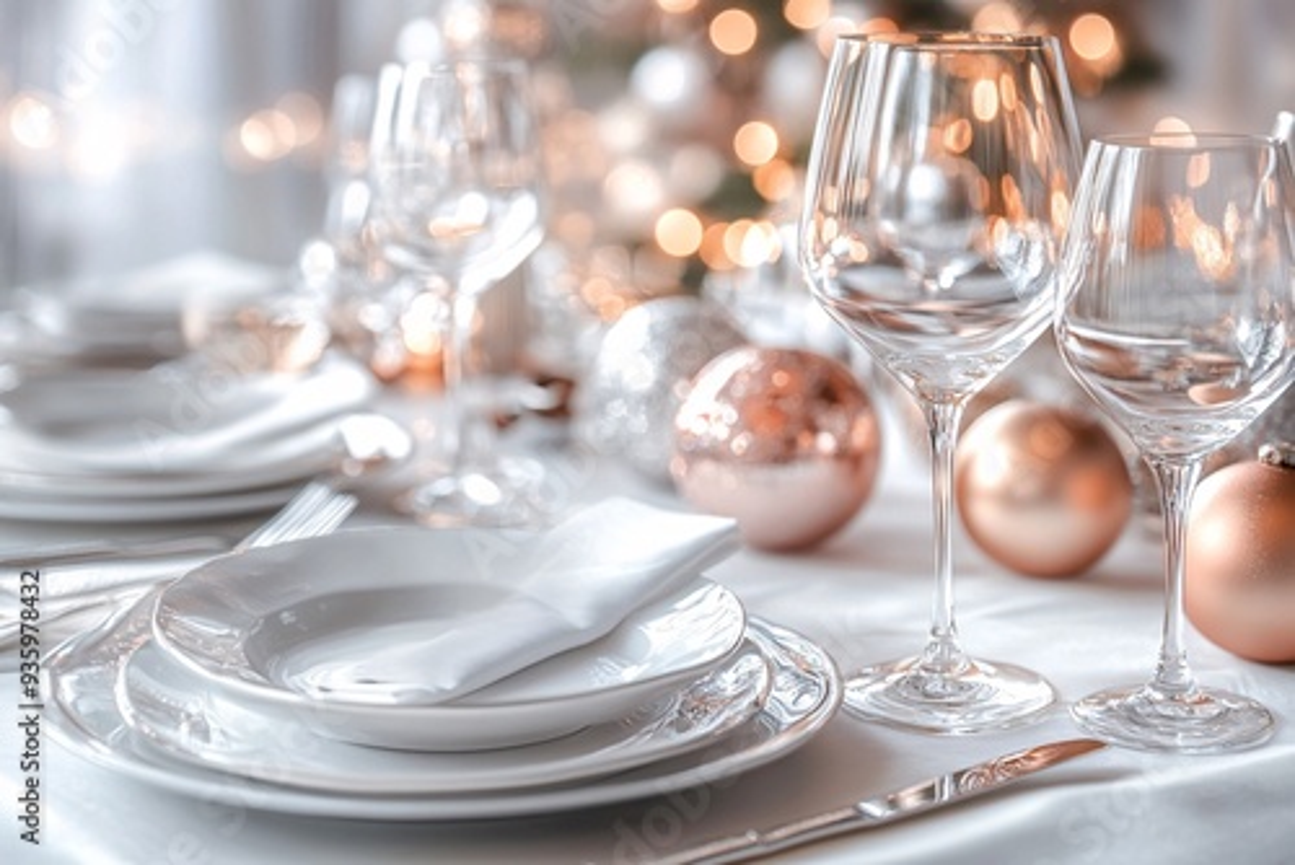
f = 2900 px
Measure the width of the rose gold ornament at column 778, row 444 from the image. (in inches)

about 3.2 inches

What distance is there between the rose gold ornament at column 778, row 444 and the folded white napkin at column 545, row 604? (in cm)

about 24.9 centimeters

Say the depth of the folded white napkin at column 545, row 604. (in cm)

about 99.4 centimeters

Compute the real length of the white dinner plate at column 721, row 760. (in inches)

about 9.8 inches

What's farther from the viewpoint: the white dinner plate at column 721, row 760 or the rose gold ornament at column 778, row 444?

the rose gold ornament

